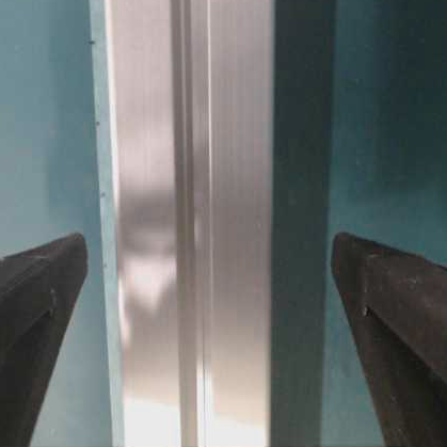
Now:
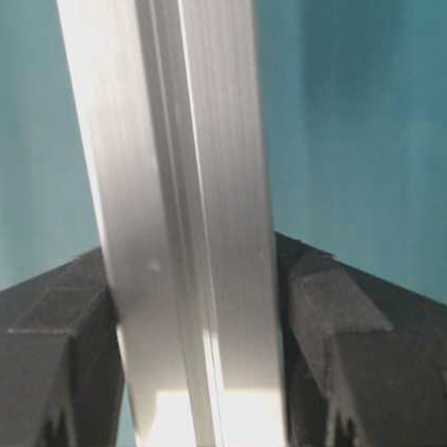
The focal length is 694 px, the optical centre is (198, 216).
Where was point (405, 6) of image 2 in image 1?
out of view
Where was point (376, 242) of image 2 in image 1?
out of view
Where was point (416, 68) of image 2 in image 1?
out of view
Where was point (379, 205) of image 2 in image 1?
out of view
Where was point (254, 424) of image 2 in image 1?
out of view
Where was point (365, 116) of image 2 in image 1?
out of view
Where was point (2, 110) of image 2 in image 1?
out of view
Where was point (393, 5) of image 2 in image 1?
out of view
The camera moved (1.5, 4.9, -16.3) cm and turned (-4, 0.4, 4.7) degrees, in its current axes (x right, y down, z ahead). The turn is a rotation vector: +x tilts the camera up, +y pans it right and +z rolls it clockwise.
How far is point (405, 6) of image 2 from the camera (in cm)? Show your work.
Same point in image 1: out of view, so can't triangulate
Depth ≈ 33.1 cm
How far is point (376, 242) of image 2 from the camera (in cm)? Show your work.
Same point in image 1: out of view, so can't triangulate
Depth ≈ 37.0 cm
